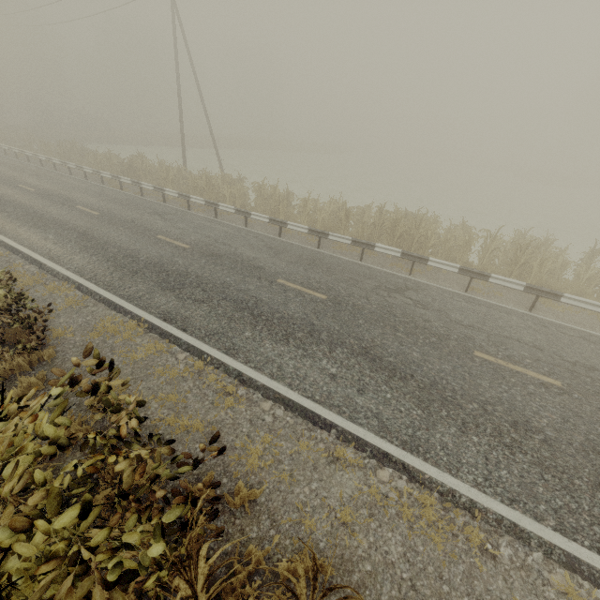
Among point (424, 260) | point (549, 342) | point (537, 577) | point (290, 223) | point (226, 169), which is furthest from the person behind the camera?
point (226, 169)

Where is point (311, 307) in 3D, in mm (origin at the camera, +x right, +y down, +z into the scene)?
(332, 199, 8500)

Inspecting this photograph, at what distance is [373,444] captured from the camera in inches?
202

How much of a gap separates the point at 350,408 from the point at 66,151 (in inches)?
1269

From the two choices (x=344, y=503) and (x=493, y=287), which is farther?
(x=493, y=287)

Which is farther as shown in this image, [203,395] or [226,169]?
[226,169]

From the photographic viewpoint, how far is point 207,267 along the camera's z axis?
10.0m

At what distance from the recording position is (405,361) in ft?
22.5

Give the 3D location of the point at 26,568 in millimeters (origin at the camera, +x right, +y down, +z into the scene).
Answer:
(-1558, 1531, 1710)

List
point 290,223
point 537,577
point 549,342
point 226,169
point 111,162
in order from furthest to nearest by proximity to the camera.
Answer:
point 226,169
point 111,162
point 290,223
point 549,342
point 537,577

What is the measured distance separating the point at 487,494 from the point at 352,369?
9.80ft

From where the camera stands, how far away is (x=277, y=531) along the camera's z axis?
4.05 meters

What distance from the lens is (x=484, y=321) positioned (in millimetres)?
8758

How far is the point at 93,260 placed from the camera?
9.91m

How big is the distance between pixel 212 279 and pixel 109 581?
814 cm

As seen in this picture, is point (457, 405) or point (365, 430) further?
point (457, 405)

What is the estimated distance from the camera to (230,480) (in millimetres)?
4559

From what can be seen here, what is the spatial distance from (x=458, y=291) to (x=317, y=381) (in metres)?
7.34
